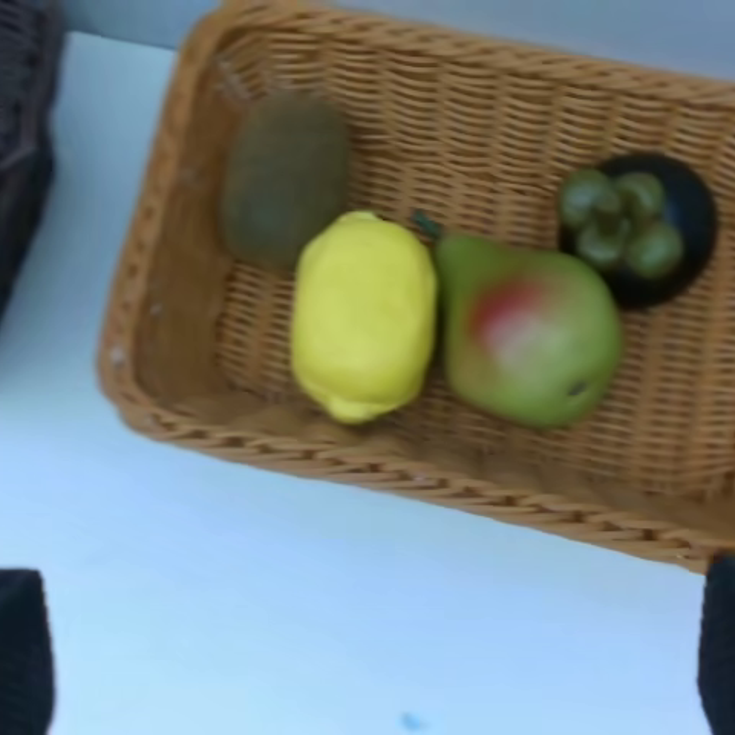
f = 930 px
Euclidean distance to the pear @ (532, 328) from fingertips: 0.27 m
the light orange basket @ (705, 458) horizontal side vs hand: Right
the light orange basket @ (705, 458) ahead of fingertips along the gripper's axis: 0.27 m
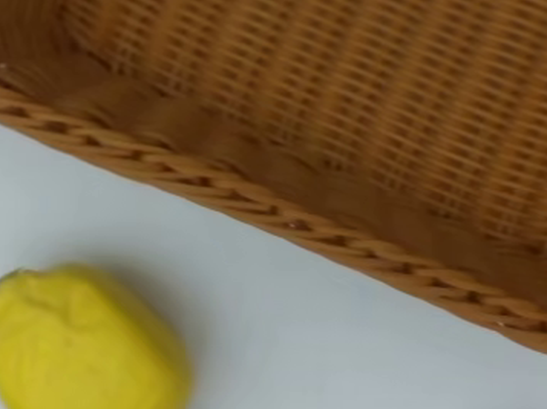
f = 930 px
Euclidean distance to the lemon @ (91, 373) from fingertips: 0.24 m
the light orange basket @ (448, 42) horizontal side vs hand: Right
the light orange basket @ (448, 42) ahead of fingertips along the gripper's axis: 0.29 m
